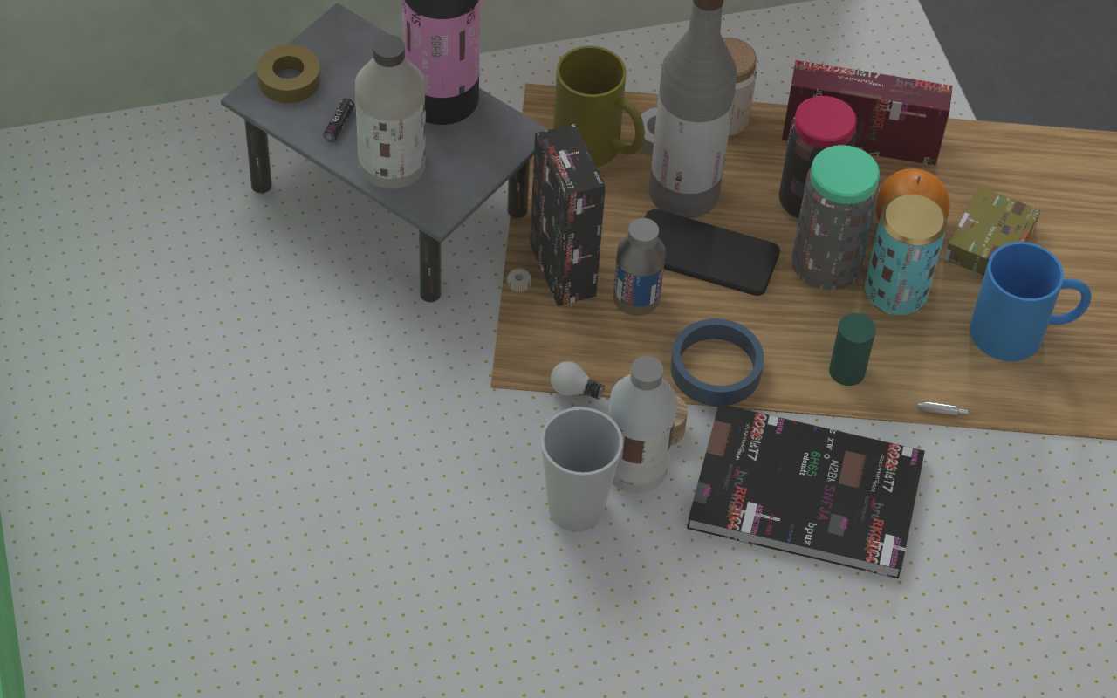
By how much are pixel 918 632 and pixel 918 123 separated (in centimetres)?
58.9

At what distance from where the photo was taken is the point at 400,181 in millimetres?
2308

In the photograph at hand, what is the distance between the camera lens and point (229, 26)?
2.68 metres

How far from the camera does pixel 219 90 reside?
2.76m

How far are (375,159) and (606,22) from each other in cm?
63.4

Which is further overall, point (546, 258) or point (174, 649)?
point (546, 258)

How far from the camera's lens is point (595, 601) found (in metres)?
2.19

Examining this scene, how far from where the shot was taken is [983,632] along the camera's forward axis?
2188 millimetres

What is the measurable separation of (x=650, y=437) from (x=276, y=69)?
1.854 ft

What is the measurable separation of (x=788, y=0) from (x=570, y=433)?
35.11 inches

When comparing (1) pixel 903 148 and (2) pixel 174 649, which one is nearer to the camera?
(2) pixel 174 649

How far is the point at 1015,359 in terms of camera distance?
7.791 feet

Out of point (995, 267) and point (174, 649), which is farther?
point (995, 267)

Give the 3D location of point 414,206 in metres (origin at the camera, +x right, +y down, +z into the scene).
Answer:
(-0.141, -0.140, 2.303)

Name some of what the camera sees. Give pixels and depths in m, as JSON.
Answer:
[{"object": "jar", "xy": [835, 217], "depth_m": 2.325}, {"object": "plug", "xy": [941, 408], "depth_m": 2.326}]

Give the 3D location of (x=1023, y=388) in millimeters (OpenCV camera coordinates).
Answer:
(468, 40, 2358)

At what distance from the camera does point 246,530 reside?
2.22 metres

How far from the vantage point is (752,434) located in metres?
2.29
